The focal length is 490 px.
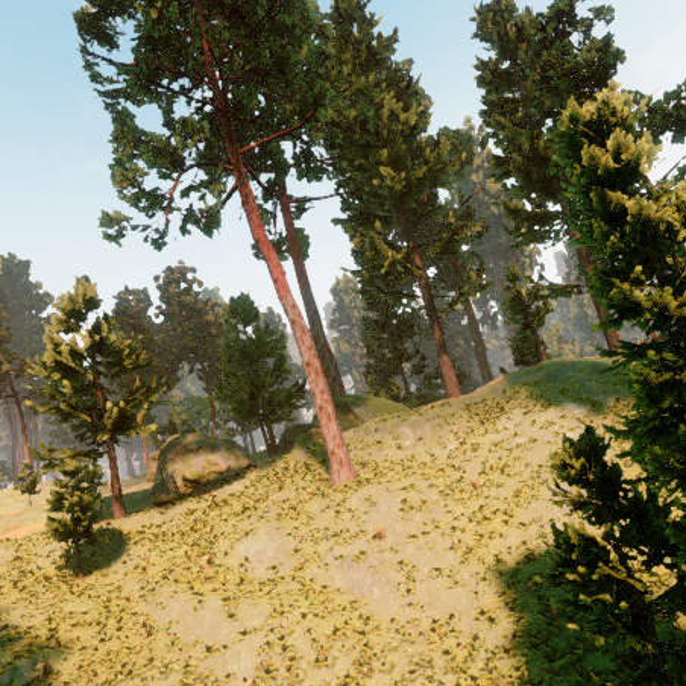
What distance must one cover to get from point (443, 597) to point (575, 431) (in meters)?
13.1

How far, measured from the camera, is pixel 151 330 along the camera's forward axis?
66978 millimetres

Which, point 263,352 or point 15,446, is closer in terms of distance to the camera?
point 263,352

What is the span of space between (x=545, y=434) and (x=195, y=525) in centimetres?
2154

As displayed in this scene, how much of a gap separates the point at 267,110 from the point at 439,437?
25.9m

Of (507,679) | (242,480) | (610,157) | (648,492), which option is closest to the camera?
(610,157)

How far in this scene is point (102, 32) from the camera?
28237 mm

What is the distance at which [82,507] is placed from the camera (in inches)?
1015

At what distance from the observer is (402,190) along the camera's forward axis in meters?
50.9

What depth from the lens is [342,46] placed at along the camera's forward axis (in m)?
58.9

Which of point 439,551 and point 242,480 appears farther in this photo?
point 242,480

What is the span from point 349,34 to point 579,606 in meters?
65.7

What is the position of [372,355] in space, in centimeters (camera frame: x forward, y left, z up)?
(6628, -416, -189)

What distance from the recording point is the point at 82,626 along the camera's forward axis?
69.0ft

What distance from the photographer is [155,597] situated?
72.3 feet

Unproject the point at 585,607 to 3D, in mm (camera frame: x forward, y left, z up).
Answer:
(13311, -6866, -7508)

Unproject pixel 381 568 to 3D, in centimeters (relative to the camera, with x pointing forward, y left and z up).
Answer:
(2209, -183, -1048)

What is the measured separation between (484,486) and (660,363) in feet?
58.7

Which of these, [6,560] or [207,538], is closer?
[207,538]

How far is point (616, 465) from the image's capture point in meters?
13.4

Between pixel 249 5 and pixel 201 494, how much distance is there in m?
34.6

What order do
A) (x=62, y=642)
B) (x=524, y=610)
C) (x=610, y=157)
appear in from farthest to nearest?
(x=62, y=642)
(x=524, y=610)
(x=610, y=157)

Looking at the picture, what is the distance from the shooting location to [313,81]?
119 ft
